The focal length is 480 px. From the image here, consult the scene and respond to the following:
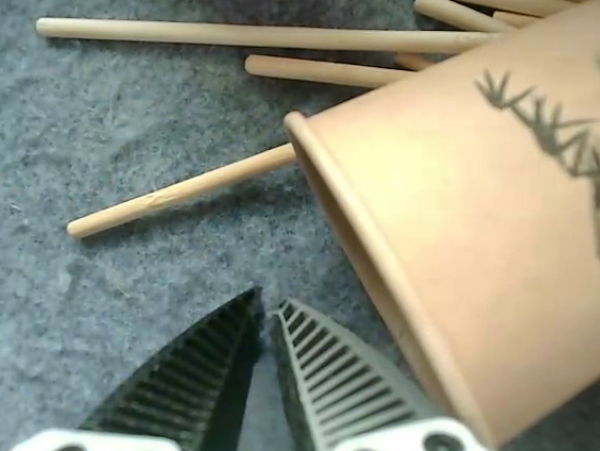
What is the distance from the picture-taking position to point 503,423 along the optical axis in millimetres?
67

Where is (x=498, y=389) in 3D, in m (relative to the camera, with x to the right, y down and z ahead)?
(0.026, 0.022, 0.065)

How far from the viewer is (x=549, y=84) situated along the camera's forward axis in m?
0.072

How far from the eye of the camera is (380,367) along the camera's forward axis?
9.1 cm

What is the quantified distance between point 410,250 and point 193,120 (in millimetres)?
99

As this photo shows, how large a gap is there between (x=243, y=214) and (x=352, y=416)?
0.073m

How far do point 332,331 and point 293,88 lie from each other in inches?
2.94

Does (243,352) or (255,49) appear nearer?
(243,352)

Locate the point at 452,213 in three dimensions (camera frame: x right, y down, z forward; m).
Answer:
(0.021, -0.002, 0.065)

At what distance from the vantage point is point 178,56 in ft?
0.480

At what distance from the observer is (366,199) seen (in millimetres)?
67

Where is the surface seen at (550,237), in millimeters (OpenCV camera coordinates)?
(33, 2, 65)

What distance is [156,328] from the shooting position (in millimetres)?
138

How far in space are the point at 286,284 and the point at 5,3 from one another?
5.05 inches

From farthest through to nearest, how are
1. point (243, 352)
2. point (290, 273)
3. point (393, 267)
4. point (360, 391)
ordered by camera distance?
point (290, 273), point (243, 352), point (360, 391), point (393, 267)

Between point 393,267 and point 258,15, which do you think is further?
point 258,15

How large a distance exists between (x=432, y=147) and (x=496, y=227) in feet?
0.047

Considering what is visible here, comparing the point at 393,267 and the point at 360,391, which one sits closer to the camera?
the point at 393,267

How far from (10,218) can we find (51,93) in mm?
41

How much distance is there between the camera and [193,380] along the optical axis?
0.305 ft

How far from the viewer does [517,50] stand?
0.079m

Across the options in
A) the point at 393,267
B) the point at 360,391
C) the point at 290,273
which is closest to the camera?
the point at 393,267

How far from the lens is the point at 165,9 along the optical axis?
0.148 m
